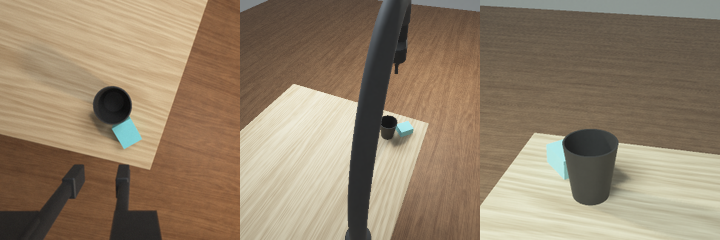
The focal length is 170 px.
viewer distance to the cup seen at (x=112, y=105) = 0.47 metres
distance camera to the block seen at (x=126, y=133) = 0.45 metres
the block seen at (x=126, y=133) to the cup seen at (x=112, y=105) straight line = 0.09 metres
